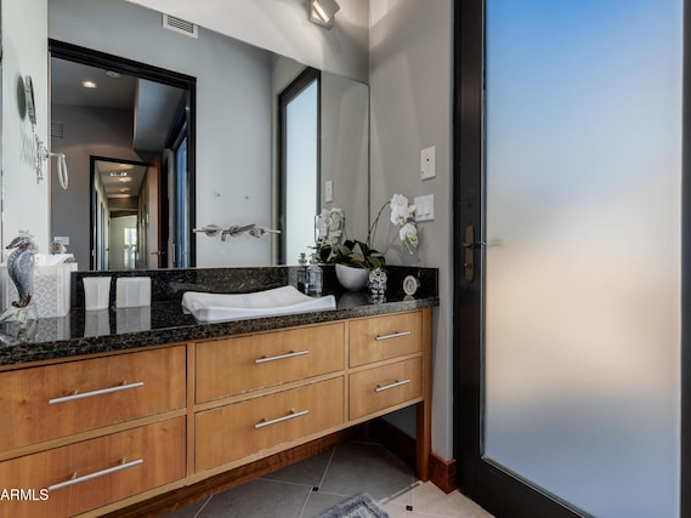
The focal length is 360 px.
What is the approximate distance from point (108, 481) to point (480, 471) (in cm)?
129

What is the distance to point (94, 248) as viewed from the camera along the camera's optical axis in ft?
4.47

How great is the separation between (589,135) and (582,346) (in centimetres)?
67

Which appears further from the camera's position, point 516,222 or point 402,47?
point 402,47

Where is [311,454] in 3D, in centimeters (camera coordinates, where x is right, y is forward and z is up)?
(-17, 182, -99)

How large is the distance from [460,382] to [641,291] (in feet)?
2.50

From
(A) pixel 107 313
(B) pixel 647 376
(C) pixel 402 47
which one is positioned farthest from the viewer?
(C) pixel 402 47

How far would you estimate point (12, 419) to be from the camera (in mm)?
775

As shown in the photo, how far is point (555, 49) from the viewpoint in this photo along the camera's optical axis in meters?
1.20

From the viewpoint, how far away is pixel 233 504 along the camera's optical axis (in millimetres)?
1481

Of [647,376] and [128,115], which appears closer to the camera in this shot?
[647,376]

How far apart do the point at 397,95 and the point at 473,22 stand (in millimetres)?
451

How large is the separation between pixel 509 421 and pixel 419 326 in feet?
1.59

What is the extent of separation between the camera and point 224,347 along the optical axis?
1.05 meters

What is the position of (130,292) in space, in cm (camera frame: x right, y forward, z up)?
(-79, 133, -13)

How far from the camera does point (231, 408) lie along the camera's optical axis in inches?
42.1

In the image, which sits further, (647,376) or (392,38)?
(392,38)

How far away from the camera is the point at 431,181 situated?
160 centimetres

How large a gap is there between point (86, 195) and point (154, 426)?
0.92 m

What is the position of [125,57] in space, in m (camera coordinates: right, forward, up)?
(-0.86, 1.41, 0.79)

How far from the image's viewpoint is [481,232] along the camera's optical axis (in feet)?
4.63

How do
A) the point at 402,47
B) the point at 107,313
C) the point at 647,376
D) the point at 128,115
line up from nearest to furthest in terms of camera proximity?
the point at 647,376, the point at 107,313, the point at 128,115, the point at 402,47

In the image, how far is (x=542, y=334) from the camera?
124 centimetres
